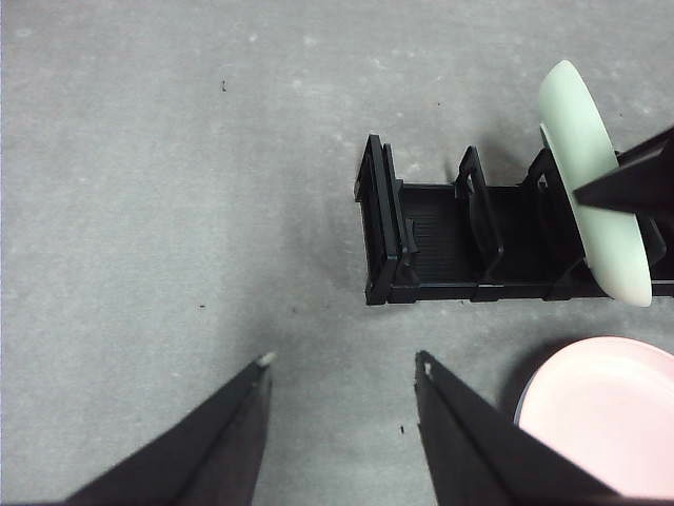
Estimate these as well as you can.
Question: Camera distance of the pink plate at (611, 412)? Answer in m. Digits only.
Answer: 0.38

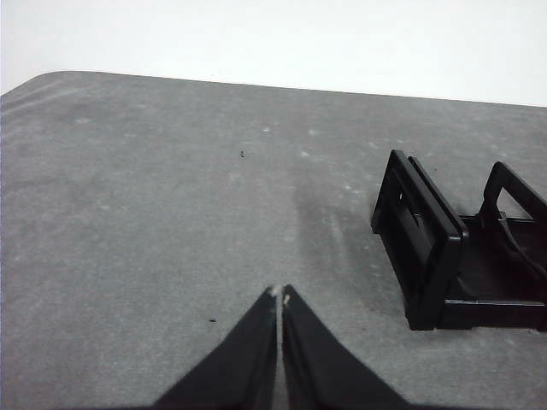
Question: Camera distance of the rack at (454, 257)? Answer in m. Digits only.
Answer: 0.23

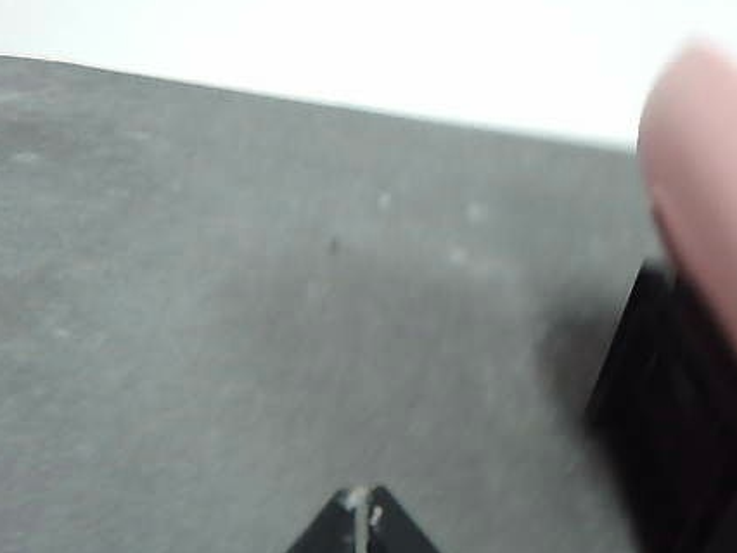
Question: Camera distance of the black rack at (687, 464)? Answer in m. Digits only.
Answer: 0.26

